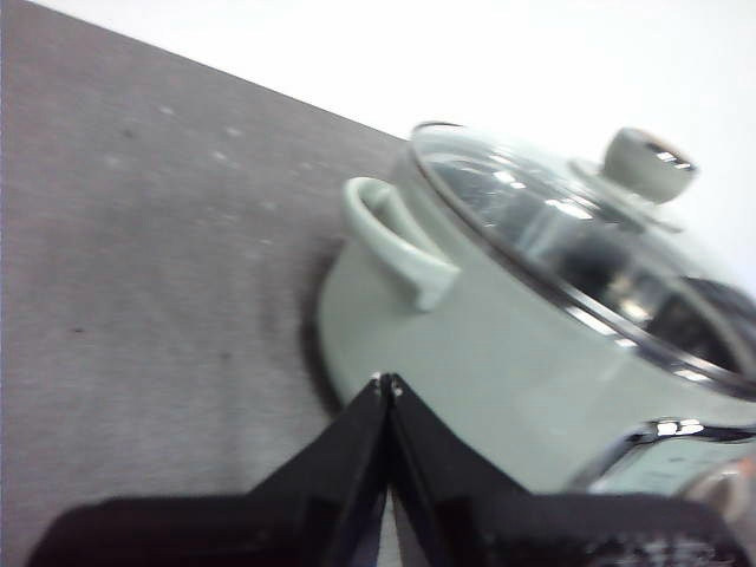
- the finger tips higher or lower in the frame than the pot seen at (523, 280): lower
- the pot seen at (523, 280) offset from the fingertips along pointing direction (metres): 0.08
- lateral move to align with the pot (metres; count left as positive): -0.05
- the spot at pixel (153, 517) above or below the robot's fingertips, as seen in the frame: below
